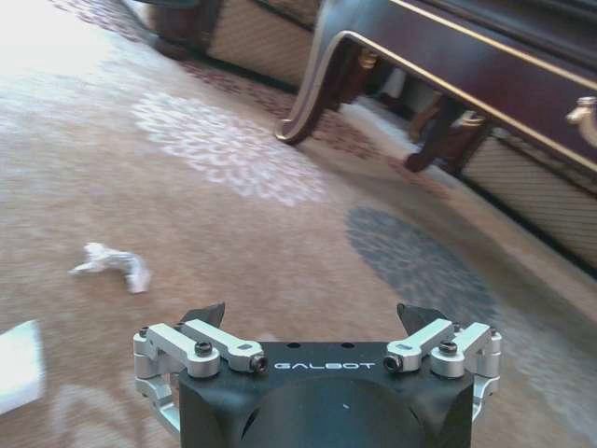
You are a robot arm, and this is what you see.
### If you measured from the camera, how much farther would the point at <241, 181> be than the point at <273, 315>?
roughly 25.3 cm

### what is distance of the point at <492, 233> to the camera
roughly 131.2 cm

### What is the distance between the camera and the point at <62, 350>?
roughly 29.6 cm

